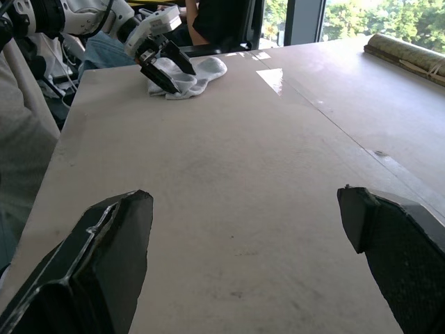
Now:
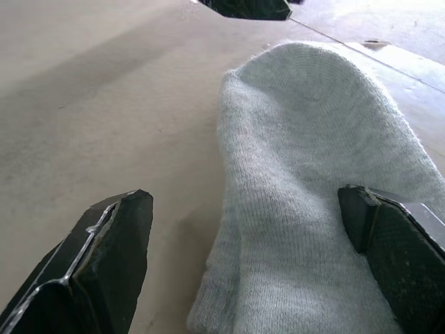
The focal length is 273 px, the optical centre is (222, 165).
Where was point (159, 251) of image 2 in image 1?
[261, 209]
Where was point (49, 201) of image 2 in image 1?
[211, 180]
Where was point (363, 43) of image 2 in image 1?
[375, 151]
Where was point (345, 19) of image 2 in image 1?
[369, 136]
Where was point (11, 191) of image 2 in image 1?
[192, 172]
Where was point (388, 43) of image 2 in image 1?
[387, 154]
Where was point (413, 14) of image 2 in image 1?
[406, 144]
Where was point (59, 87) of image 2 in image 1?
[211, 131]
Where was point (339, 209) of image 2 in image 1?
[337, 211]
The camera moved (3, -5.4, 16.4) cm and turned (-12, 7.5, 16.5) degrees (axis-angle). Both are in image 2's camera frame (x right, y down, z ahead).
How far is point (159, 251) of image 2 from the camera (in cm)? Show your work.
Same point in image 1: (261, 209)
Lens distortion: small
With the camera's turn undone = (261, 209) rotated by (12, -7.5, -16.5) degrees = (228, 144)
Disparity in y = 144 - 251 = -107 px
Pixels from centre = 144 - 165 = -21 px
Depth = (focal length · move down - pixels from centre · move ahead) / disparity = (273 · (-5.4) - (-21) · 16.4) / (-107) = (-1474.2 - (-344.4)) / (-107) = -1129.8 / (-107) = 10.6 cm
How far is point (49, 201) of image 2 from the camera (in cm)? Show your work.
Same point in image 1: (211, 180)
Lens distortion: small
With the camera's turn undone = (211, 180) rotated by (12, -7.5, -16.5) degrees = (171, 131)
Disparity in x = 171 - 49 = 122 px
Pixels from centre = 171 - 222 = -51 px
Depth = (focal length · move right - pixels from centre · move ahead) / disparity = (273 · 3 - (-51) · 16.4) / 122 = (819 - (-836.4)) / 122 = 1655.4 / 122 = 13.6 cm
